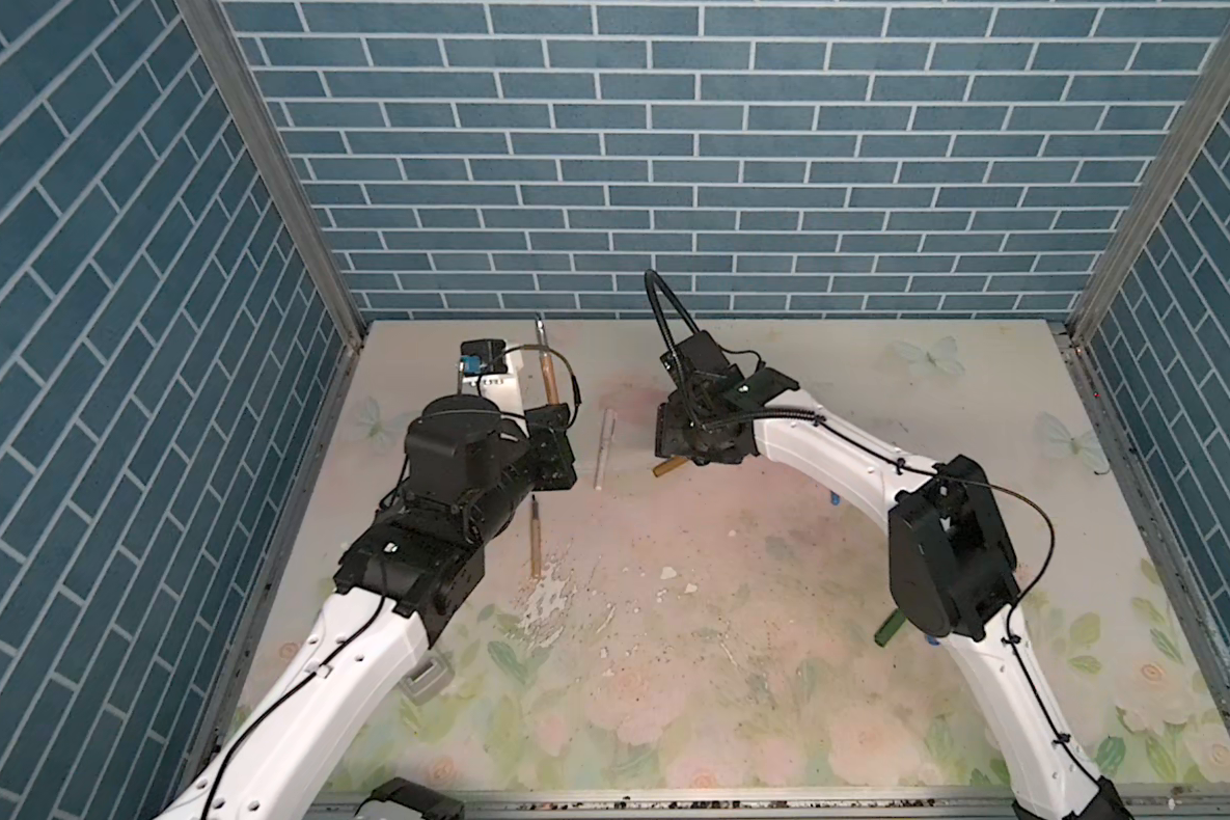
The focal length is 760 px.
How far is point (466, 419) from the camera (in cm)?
56.4
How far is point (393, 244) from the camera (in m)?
1.15
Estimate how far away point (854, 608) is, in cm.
93.6
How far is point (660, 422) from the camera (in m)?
0.94
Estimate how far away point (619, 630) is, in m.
0.92
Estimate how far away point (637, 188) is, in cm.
106.1
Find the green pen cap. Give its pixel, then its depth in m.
(886, 630), 0.911 m
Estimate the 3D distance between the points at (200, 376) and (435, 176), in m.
0.39
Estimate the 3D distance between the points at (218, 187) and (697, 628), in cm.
78.7
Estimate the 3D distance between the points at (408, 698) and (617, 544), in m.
0.30
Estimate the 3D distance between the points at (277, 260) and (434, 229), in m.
0.21
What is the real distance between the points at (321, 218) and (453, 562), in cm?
77.3
